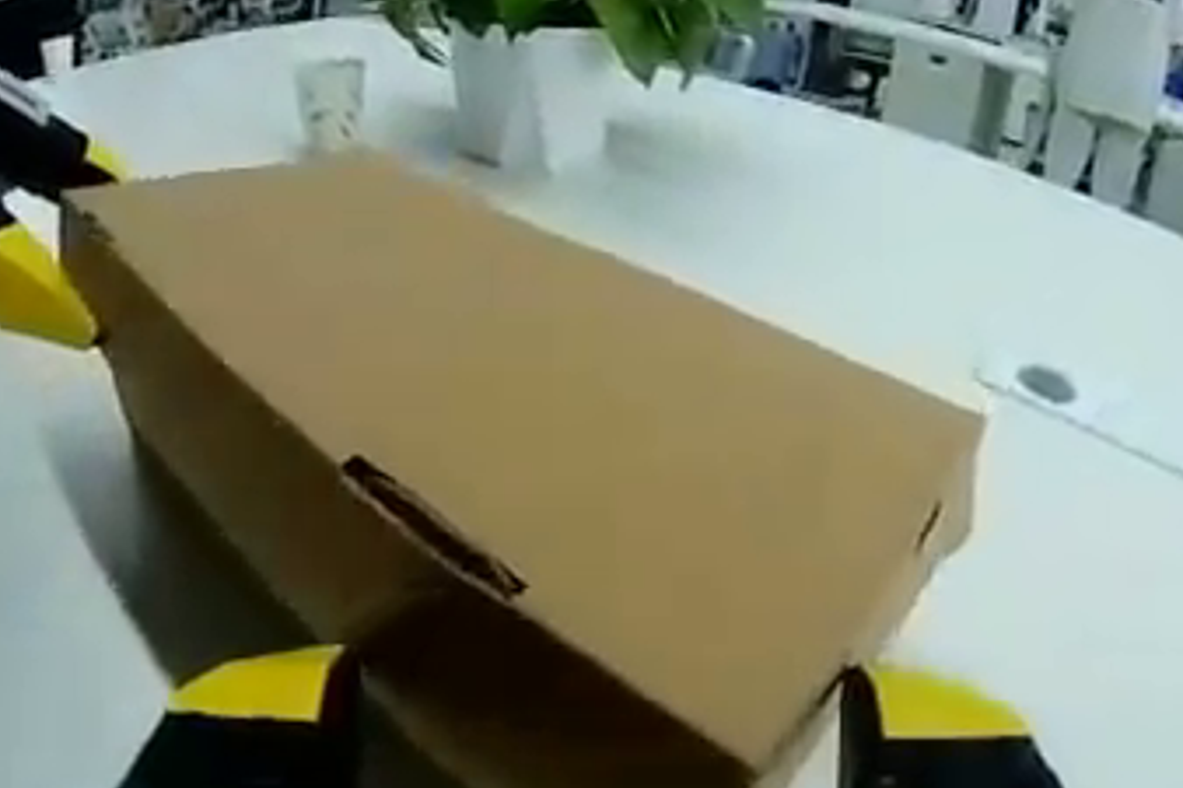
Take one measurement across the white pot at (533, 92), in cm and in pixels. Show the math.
True size ≈ 13.6 cm
Edges: (456, 99), (610, 99)
Size in the image = 610 − 456 = 154 px
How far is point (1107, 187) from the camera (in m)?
2.224
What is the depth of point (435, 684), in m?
0.108
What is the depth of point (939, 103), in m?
2.802
